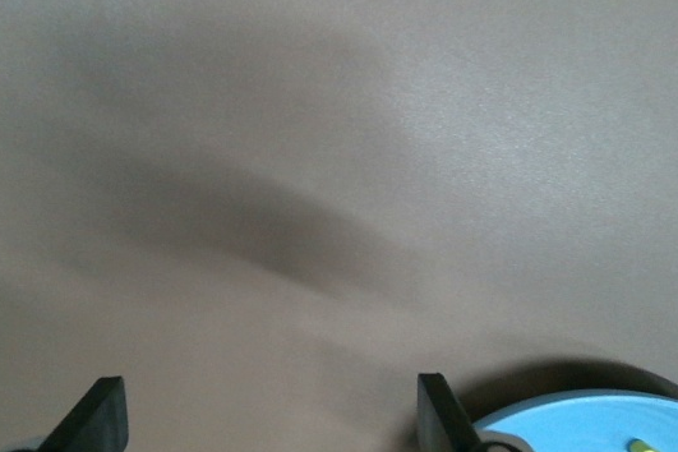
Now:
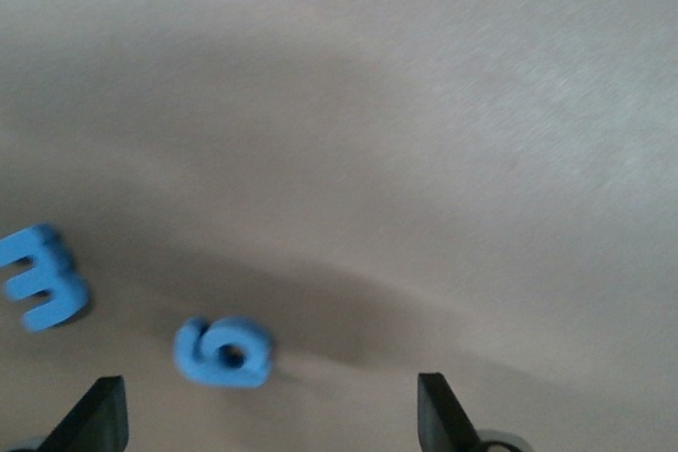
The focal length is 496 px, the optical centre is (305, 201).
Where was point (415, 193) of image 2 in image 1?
[33, 279]
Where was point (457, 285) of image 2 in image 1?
[66, 341]
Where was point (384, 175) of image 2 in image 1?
[12, 265]
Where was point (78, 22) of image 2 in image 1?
out of view
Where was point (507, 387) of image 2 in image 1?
hidden
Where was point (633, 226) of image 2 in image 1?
[173, 312]
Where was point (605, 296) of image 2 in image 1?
[161, 356]
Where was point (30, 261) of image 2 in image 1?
out of view
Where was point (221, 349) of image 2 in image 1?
out of view
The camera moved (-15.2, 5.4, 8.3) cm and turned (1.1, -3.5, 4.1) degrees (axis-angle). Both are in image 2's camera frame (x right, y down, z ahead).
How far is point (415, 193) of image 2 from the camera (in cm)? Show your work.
Same point in image 1: (33, 279)
Lens distortion: small
Without the rotation = (33, 279) rotated by (-1.1, 3.5, -4.1) degrees = (77, 304)
Disparity in x = 77 − 415 = -338 px
Pixels from centre = 77 − 305 = -228 px
Depth = (focal length × move right − pixels from centre × move ahead) ÷ disparity = (496 × (-15.2) − (-228) × 8.3) ÷ (-338) = (-7539.2 − (-1892.4)) ÷ (-338) = -5646.8 ÷ (-338) = 16.7 cm
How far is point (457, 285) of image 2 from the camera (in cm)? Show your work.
Same point in image 1: (66, 341)
Lens distortion: small
Without the rotation = (66, 341) rotated by (-1.1, 3.5, -4.1) degrees = (112, 363)
Disparity in x = 112 − 457 = -345 px
Pixels from centre = 112 − 305 = -193 px
Depth = (focal length × move right − pixels from centre × move ahead) ÷ disparity = (496 × (-15.2) − (-193) × 8.3) ÷ (-345) = (-7539.2 − (-1601.9)) ÷ (-345) = -5937.3 ÷ (-345) = 17.2 cm
